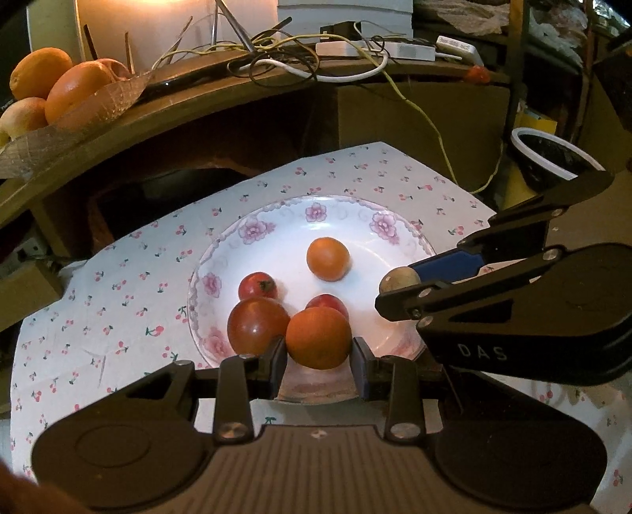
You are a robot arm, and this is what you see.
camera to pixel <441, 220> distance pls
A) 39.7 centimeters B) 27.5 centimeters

B)

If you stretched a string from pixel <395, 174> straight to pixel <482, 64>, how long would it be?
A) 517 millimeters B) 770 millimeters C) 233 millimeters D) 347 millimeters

A)

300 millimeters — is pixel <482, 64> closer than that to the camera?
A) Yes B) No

B)

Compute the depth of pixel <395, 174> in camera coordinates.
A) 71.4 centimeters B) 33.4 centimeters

B)

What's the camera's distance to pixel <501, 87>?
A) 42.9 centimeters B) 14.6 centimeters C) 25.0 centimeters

A)

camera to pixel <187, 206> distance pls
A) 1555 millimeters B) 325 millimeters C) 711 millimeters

B)

